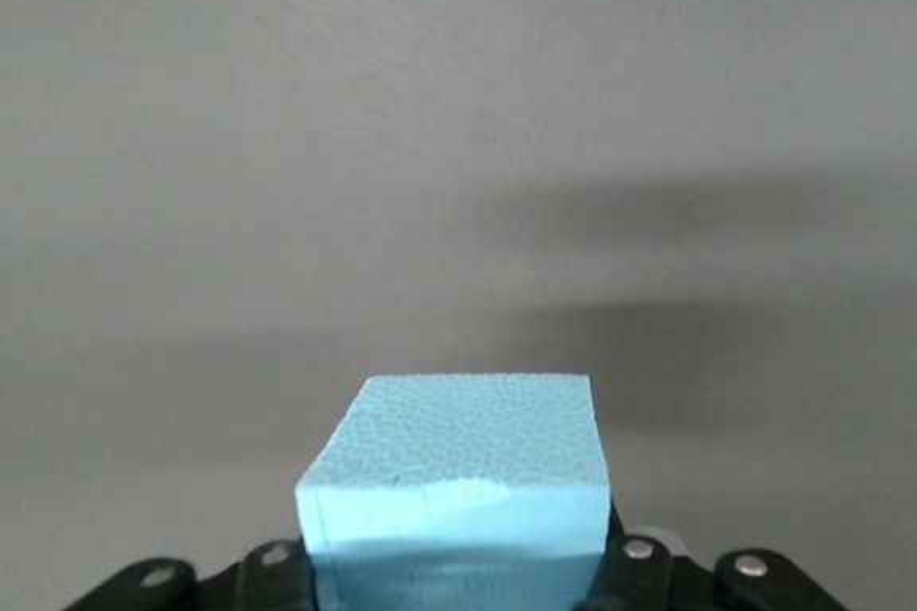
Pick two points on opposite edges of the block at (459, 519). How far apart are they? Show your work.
Physical size: about 5.7 cm
Edge pixels: (300, 519), (607, 519)
Size in pixels = 607 - 300 = 307 px
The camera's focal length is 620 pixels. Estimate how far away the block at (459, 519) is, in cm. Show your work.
Depth = focal length * physical size / size in pixels = 620 * 5.7 / 307 = 11.5 cm
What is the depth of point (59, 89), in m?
0.29
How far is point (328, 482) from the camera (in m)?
0.11
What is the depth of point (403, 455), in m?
0.12
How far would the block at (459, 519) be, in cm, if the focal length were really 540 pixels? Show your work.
Depth = focal length * physical size / size in pixels = 540 * 5.7 / 307 = 10.0 cm
